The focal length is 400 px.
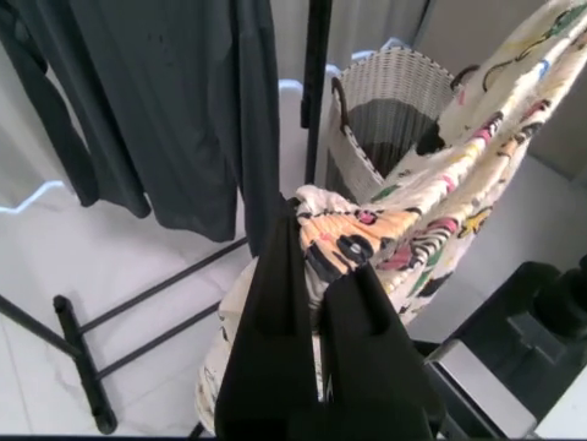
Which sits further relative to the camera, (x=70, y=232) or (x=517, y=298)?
(x=70, y=232)

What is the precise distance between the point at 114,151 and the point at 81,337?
0.618m

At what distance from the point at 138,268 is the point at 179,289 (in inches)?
5.92

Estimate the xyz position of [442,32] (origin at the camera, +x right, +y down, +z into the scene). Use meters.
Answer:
(0.572, -0.727, 1.569)

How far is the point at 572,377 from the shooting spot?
1.885 ft

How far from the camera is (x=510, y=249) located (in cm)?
126.6

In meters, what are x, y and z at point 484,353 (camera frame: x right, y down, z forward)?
(0.271, 0.189, 0.580)

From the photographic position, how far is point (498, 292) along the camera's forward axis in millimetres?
646

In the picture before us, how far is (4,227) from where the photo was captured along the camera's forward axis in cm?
122.9

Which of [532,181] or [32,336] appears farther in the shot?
[532,181]

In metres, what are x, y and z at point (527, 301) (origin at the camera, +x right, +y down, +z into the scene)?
(0.358, 0.125, 0.629)

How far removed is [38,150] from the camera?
1187 mm

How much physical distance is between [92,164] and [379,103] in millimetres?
831

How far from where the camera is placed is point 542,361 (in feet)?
1.911

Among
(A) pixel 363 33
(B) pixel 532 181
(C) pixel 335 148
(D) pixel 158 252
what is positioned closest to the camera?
(C) pixel 335 148

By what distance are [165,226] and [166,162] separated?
21.1 cm

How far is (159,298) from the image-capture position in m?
1.109

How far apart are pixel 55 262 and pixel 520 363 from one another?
1.200 metres

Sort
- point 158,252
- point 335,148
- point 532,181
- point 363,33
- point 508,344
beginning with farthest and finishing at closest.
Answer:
point 363,33, point 532,181, point 158,252, point 335,148, point 508,344

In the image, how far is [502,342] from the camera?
59.2 centimetres

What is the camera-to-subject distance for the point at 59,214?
1267 millimetres

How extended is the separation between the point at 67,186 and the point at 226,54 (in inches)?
42.48

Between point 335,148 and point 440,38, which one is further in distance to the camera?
point 440,38
